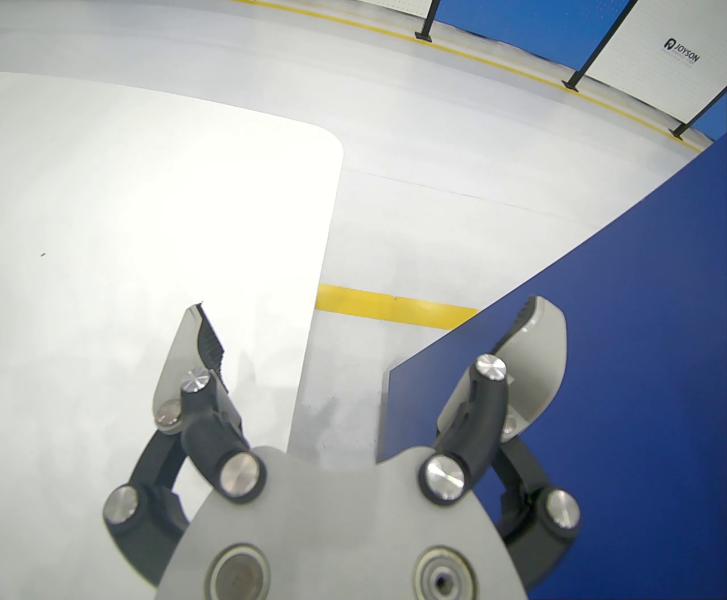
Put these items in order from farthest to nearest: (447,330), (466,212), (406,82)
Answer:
(406,82) → (466,212) → (447,330)

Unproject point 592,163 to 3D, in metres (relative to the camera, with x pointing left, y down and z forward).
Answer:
(-1.559, -0.823, 1.657)

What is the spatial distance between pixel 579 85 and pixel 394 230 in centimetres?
270.2

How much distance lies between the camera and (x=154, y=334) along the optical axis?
199 millimetres

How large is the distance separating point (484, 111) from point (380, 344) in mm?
1750

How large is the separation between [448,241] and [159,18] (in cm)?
226.4

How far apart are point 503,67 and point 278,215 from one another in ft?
9.596

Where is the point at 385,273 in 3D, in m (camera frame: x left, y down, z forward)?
(-0.106, -0.059, 0.959)

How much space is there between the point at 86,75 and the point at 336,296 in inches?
65.20

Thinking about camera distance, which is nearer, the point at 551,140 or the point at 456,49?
the point at 551,140

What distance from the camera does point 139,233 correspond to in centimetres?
23.4

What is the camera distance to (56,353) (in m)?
0.179

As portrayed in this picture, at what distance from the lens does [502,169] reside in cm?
141.7

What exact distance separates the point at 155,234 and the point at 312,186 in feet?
0.517

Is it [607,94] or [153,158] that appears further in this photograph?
[607,94]

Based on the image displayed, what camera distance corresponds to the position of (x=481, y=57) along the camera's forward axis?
217.3cm

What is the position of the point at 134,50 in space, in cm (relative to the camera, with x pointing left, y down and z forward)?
(119.0, -130.2, 134.1)

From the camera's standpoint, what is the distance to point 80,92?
0.304 meters

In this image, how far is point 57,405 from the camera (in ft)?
0.541

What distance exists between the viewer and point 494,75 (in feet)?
6.589

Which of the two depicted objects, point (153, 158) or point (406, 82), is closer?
point (153, 158)

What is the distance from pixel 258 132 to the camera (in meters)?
0.323

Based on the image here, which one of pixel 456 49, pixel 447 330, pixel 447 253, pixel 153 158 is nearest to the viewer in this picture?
pixel 153 158
